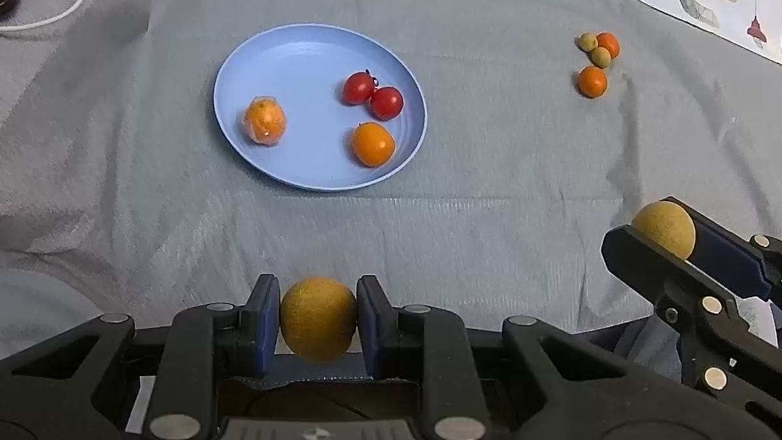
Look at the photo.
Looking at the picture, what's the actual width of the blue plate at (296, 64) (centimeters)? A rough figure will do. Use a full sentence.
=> The true width of the blue plate at (296, 64) is 19 cm.
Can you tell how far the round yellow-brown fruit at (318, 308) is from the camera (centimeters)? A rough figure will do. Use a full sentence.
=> In camera coordinates, the round yellow-brown fruit at (318, 308) has a depth of 13 cm.
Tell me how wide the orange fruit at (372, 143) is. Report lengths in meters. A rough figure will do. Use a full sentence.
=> A grasp on the orange fruit at (372, 143) requires a jaw opening of about 0.04 m.
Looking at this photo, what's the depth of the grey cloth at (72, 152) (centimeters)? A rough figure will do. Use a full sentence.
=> The depth of the grey cloth at (72, 152) is 32 cm.
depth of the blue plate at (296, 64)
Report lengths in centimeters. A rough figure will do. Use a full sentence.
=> From the viewpoint of this photo, the blue plate at (296, 64) is 47 cm away.
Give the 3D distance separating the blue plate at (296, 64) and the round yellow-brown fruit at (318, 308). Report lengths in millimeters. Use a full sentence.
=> Measured in 3D, the distance from the blue plate at (296, 64) to the round yellow-brown fruit at (318, 308) is 369 mm.
